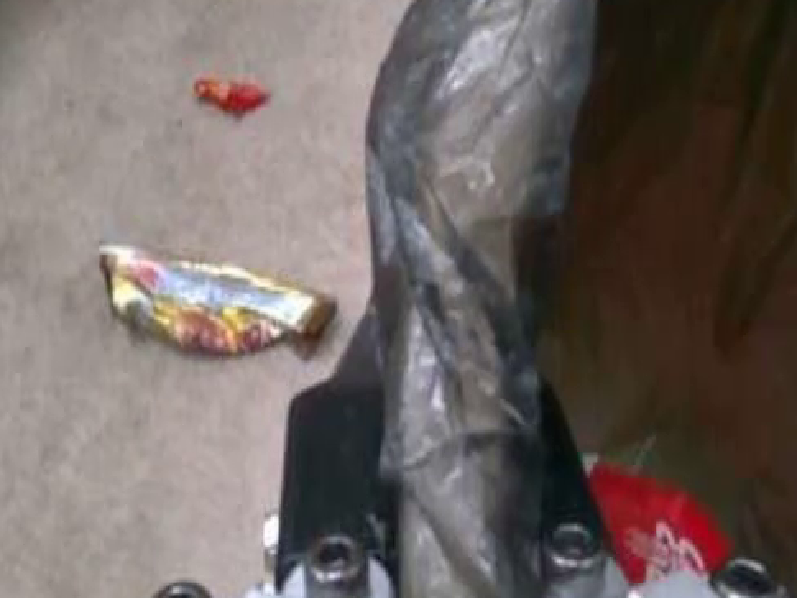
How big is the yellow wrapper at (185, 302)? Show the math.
Real size ~ 19.0 cm
Edges: (109, 288), (324, 329)
Size in pixels = sqrt((324 - 109)**2 + (329 - 288)**2) = 219 px
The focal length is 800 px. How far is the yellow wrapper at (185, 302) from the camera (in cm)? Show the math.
Distance from the camera = focal length * real size / size in pixels = 800 * 19.0 / 219 = 69.4 cm
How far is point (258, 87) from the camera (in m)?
0.896
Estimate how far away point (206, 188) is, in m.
0.816
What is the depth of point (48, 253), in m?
0.776
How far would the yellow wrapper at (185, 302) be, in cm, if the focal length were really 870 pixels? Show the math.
Distance from the camera = focal length * real size / size in pixels = 870 * 19.0 / 219 = 75.5 cm
